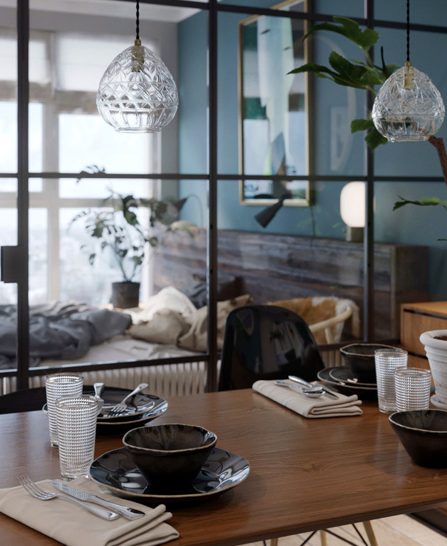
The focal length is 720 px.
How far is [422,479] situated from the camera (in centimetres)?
147

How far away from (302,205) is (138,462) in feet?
7.73

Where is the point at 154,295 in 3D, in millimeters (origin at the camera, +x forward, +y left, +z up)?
(3252, 310, -102)

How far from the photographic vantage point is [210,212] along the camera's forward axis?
3324 millimetres

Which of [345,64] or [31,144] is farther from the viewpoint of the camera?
[31,144]

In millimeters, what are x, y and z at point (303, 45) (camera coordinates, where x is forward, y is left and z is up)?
(3475, -381, 1088)

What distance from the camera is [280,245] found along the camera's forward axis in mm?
3462

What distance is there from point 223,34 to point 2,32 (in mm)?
978

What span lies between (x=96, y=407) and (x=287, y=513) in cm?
44

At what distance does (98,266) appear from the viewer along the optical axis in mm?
3148

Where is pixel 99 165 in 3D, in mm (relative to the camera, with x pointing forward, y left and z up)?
(3123, 535, 463)

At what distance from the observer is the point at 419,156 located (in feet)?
12.4

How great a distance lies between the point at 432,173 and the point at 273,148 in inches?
37.5

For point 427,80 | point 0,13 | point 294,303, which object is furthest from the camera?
point 294,303

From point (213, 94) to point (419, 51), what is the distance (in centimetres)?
122

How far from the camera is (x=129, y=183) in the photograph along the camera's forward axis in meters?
3.17

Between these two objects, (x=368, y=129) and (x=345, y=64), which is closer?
(x=345, y=64)

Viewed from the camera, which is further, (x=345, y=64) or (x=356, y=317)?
(x=356, y=317)

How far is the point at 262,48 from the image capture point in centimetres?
338

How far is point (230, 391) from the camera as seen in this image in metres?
2.21

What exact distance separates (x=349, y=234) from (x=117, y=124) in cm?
192

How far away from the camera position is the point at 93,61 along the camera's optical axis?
309cm

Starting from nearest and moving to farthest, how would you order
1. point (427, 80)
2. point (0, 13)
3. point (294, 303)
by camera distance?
point (427, 80)
point (0, 13)
point (294, 303)
